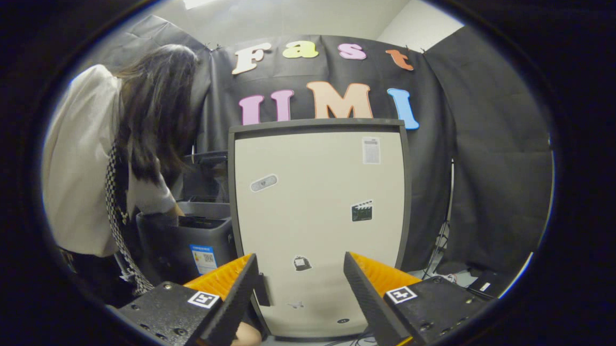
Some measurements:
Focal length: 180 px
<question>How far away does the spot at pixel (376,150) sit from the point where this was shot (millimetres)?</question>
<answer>278</answer>
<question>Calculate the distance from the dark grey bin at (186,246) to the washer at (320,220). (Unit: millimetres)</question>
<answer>297</answer>
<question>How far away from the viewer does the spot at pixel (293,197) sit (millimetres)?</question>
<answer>280</answer>
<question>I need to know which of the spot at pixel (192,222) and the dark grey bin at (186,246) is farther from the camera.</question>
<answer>spot at pixel (192,222)</answer>
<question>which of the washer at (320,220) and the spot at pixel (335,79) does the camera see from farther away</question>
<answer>spot at pixel (335,79)</answer>
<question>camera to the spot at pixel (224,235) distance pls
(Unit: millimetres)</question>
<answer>311</answer>
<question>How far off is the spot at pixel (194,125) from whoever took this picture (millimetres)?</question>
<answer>656</answer>
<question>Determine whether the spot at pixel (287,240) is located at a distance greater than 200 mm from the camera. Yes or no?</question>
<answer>Yes</answer>
